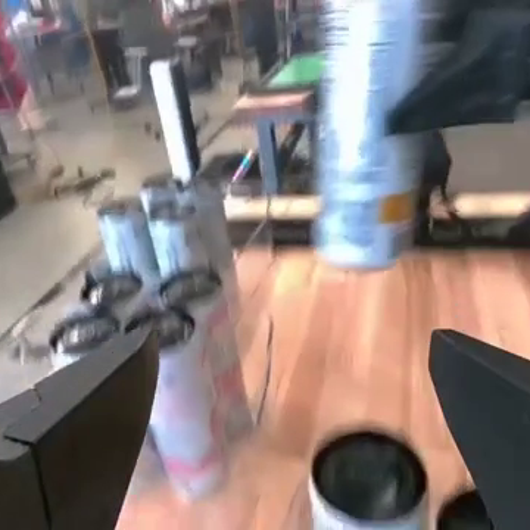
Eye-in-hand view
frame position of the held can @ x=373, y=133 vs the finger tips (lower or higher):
higher
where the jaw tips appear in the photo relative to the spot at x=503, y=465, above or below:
above
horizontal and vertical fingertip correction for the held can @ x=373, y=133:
right 5 centimetres, up 4 centimetres
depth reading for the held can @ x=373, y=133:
25 centimetres
